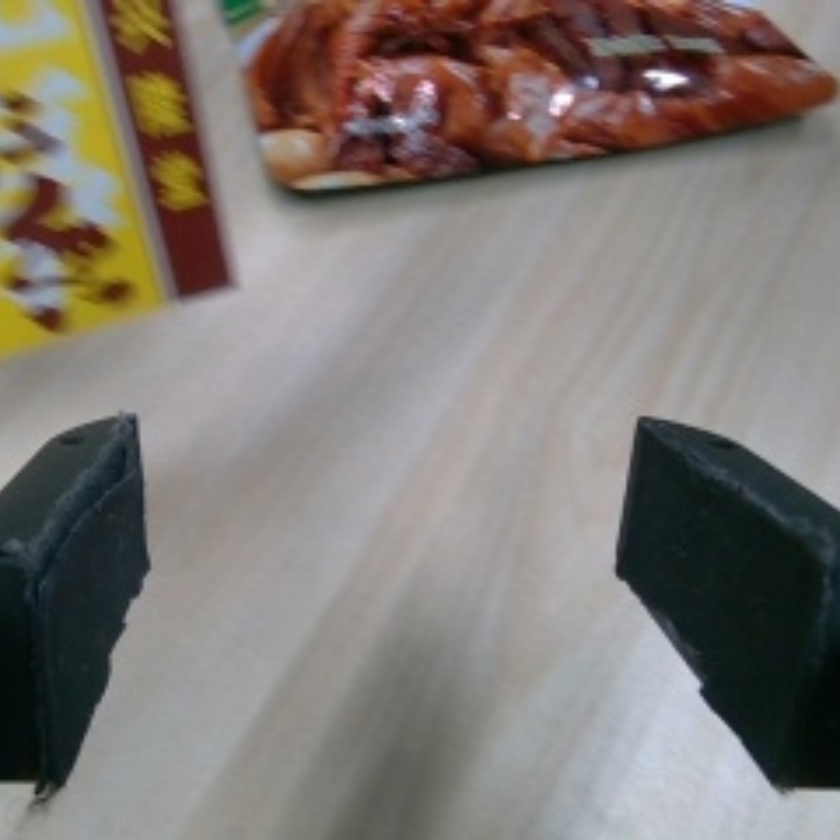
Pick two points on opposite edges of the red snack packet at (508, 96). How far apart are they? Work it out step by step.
Physical size ~ 16.3 cm
Edge pixels: (250, 96), (834, 96)
Apparent size = 834 - 250 = 584 px
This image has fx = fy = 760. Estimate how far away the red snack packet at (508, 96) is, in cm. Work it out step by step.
Depth = focal length * physical size / apparent size = 760 * 16.3 / 584 = 21.2 cm
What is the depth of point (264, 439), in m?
0.165
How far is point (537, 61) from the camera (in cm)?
21.2
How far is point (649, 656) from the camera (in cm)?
14.0
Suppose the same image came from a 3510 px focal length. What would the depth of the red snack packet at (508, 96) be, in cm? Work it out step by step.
Depth = focal length * physical size / apparent size = 3510 * 16.3 / 584 = 98.0 cm
